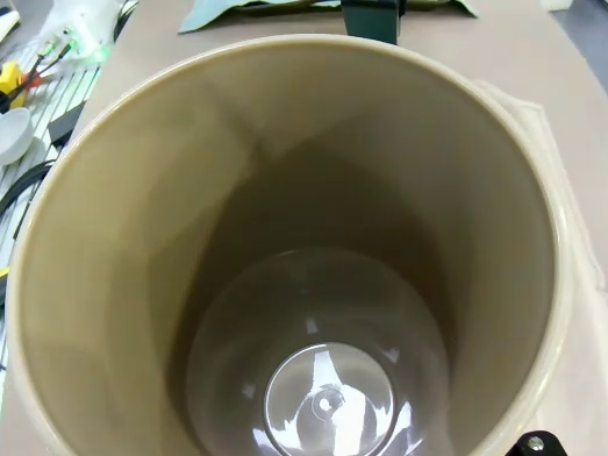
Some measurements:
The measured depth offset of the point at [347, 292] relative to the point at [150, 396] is 4 centimeters.
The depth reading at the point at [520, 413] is 6 centimeters.
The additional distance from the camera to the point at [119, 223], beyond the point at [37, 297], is 3 centimeters.
